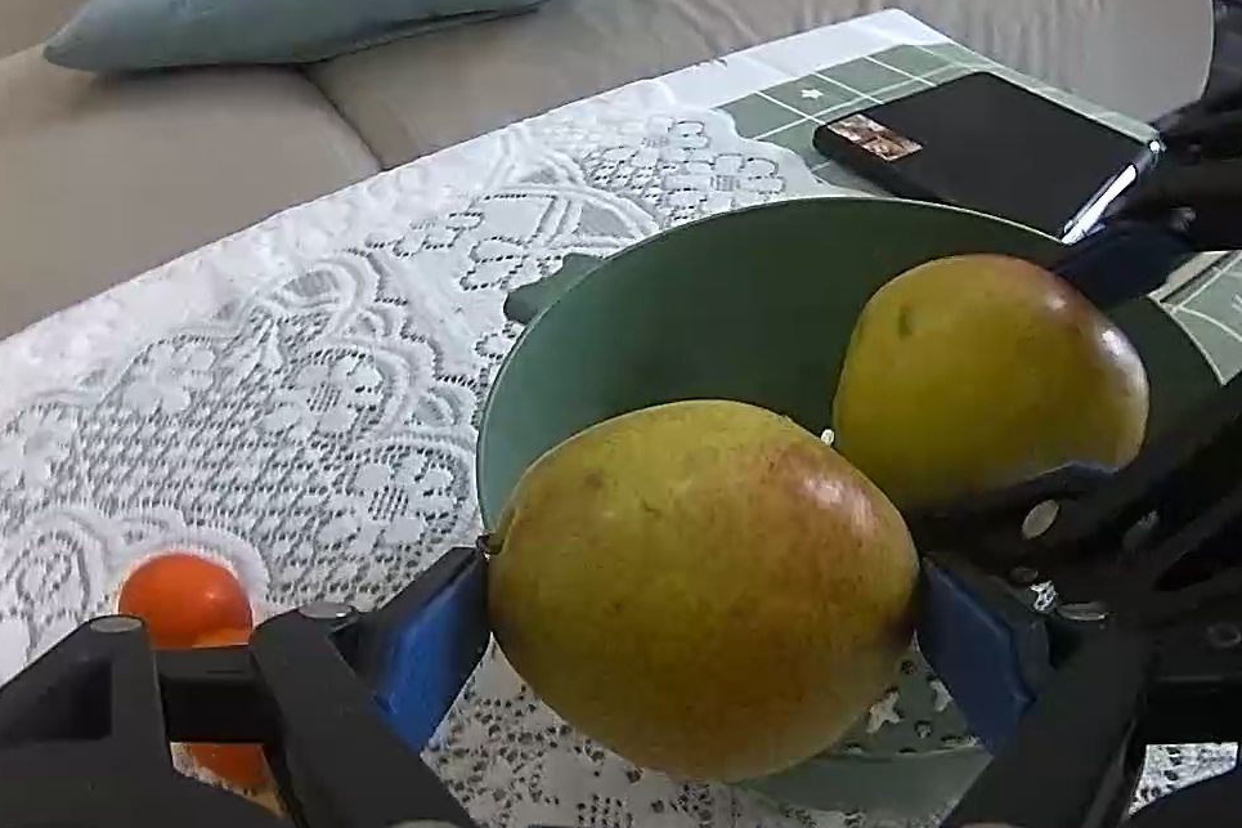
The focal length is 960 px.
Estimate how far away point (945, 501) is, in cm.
18.1
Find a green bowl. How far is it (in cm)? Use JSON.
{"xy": [693, 291], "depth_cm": 29.8}
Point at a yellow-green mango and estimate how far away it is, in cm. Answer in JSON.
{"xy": [699, 586], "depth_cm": 12.2}
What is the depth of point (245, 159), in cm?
56.8
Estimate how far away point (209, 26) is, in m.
0.624
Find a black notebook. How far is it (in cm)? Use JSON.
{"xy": [990, 150], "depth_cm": 48.3}
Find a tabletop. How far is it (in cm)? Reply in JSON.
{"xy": [128, 407], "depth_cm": 37.0}
